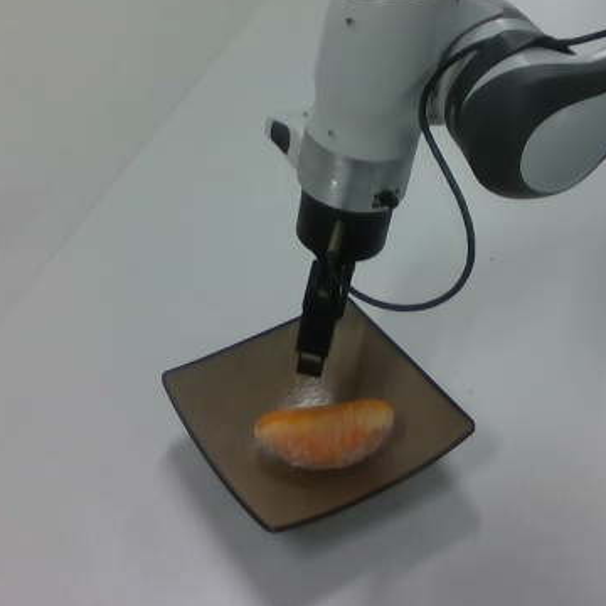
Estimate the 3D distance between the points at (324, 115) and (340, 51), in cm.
5.7
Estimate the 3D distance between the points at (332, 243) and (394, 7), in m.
0.20
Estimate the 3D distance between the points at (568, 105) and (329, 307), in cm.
24.3
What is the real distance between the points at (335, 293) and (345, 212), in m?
0.07
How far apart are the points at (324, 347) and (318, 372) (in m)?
0.06
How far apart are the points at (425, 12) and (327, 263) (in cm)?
22.1
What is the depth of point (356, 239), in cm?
79.4
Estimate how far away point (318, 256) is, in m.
0.81
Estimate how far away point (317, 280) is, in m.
0.82
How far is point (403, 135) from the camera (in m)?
0.74
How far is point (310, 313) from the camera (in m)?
0.80
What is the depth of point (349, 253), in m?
0.80
